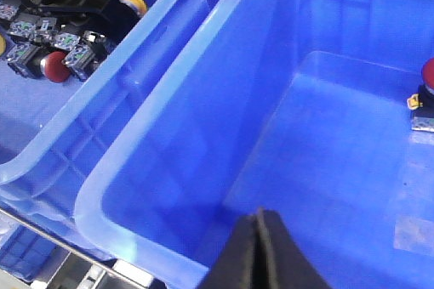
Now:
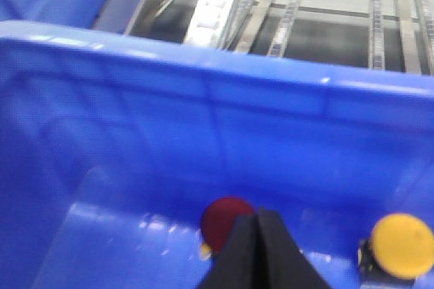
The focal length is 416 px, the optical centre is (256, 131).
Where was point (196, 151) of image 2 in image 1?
[412, 31]
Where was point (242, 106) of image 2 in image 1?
out of view
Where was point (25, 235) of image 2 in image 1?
[276, 78]
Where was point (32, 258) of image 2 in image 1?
[275, 99]
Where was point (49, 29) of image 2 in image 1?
out of view
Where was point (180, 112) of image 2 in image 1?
out of view
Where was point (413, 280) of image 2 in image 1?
out of view
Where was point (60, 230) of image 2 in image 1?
[289, 89]
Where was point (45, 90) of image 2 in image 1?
out of view
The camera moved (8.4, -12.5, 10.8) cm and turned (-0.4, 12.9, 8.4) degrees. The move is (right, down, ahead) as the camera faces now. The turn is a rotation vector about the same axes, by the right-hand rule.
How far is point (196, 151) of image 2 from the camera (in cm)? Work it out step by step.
Same point in image 1: (412, 31)
Lens distortion: small
Corrected for the turn = (412, 31) rotated by (0.4, -12.9, -8.4) degrees = (297, 19)
Parallax in y = 19 - 151 = -132 px
Pixels from centre = 19 - 131 = -112 px
Depth = (focal length · move down - pixels from centre · move ahead) / parallax = (416 · (-12.5) - (-112) · 10.8) / (-132) = (-5200 - (-1209.6)) / (-132) = -3990.4 / (-132) = 30.2 cm
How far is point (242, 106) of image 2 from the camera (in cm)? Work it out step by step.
Same point in image 1: out of view, so can't triangulate
Estimated depth ≈ 24.4 cm
